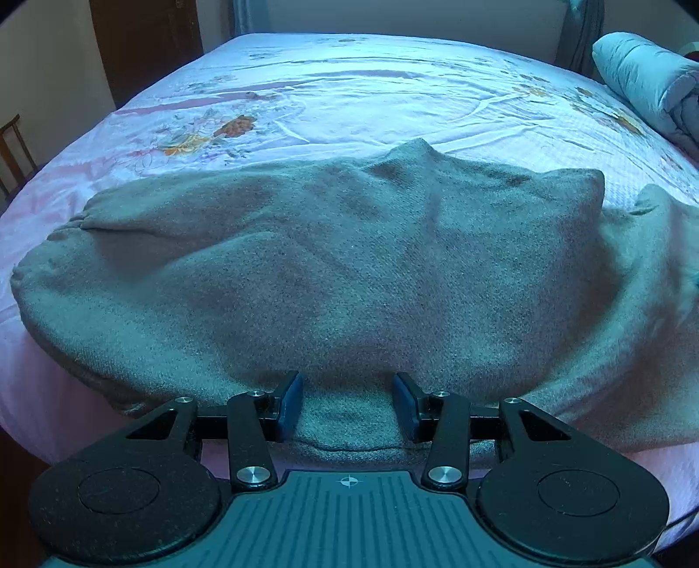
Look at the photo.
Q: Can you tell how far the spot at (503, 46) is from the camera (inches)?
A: 43.9 in
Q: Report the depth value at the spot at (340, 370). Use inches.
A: 6.0 in
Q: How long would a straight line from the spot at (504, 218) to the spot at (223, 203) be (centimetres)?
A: 19.0 cm
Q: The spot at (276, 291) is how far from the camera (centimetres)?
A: 17.3 cm
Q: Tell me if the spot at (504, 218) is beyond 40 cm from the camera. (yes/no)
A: no
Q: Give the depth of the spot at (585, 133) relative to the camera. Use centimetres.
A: 38.1 cm
